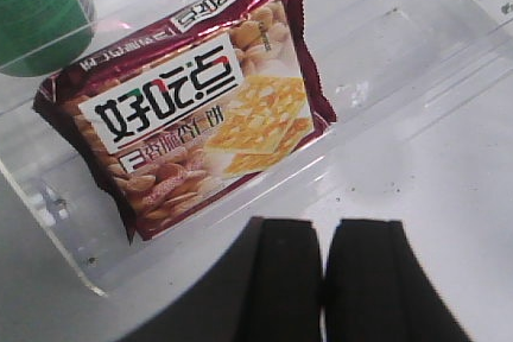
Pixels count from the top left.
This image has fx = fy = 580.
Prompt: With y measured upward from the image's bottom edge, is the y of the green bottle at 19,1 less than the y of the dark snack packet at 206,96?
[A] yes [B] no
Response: B

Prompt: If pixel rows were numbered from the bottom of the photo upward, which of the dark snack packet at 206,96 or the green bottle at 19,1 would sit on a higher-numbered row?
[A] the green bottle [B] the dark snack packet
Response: A

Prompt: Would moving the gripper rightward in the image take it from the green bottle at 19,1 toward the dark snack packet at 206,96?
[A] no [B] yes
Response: B

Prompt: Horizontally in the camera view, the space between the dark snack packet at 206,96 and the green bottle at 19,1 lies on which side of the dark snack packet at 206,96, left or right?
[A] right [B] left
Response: B

